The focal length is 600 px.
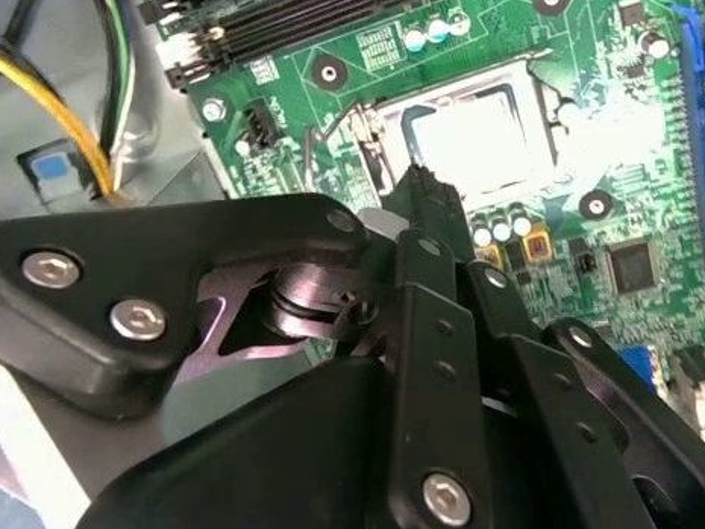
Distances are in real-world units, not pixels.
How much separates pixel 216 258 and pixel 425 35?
0.433ft

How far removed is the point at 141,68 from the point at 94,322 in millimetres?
171

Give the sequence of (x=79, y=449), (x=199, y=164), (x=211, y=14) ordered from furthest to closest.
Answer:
(x=199, y=164), (x=211, y=14), (x=79, y=449)

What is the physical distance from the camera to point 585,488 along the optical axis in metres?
0.074

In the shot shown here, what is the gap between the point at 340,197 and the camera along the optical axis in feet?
0.737

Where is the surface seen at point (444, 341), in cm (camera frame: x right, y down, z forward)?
(1.4, 1.2, 9.0)

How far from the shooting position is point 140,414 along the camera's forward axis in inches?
2.98

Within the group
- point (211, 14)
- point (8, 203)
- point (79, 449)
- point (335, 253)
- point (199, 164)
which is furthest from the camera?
point (8, 203)

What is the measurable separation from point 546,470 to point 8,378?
6.8 cm

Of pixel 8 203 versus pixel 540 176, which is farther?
pixel 8 203

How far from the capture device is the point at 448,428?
0.241ft

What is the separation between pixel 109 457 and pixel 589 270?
197 millimetres

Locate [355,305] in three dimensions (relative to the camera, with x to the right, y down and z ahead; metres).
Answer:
(0.001, 0.008, 0.116)

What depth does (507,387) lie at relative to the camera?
0.317 feet

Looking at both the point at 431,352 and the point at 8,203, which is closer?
the point at 431,352

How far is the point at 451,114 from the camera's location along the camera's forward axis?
19.9cm

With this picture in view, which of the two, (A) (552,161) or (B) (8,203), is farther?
(B) (8,203)

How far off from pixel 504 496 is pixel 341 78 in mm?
158

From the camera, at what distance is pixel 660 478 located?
9.7cm

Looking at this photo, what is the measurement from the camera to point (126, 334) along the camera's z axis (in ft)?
0.236

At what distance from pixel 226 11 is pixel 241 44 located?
12 mm

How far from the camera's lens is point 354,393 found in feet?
0.270

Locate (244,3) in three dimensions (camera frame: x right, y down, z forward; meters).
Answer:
(-0.035, -0.085, 0.194)
